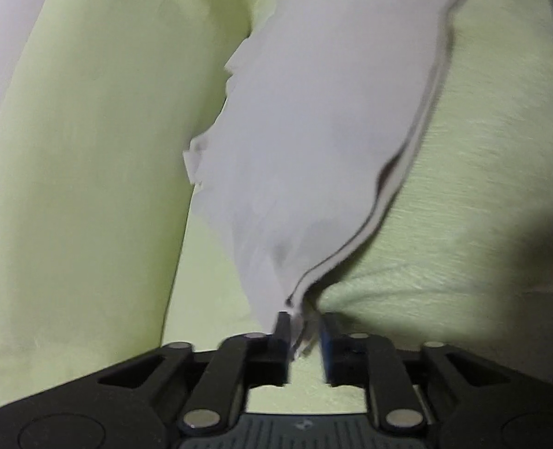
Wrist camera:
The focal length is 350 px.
How far is the point at <148, 430> away from the point at <383, 366>?
(1) 1.5 in
(2) 2.3 in
(3) 3.6 in
(4) 5.5 in
2
What distance is the point at <181, 356> from the camera at?
(1) 3.4 in
(2) 1.9 in
1
Work out how far the point at <383, 366> is from the camera's viewpoint.
(1) 11.9 in
(2) 3.2 in
(3) 6.1 in
(4) 1.6 in
2
Is it more than 5 in from the camera to the point at <148, 430>?
(1) No
(2) Yes
1
How far does the point at <337, 444> sit from the point at <181, 356>?
(1) 2.0 in
(2) 1.3 in
(3) 3.0 in
(4) 0.9 in
1
Where along the depth axis is the point at <337, 444>, counting from the camera?
(1) 0.5 in
(2) 1.0 in
(3) 2.1 in
3
What's the depth to the point at <479, 401>?
(1) 2.3 in
(2) 8.6 in
(3) 4.4 in
(4) 16.7 in
1
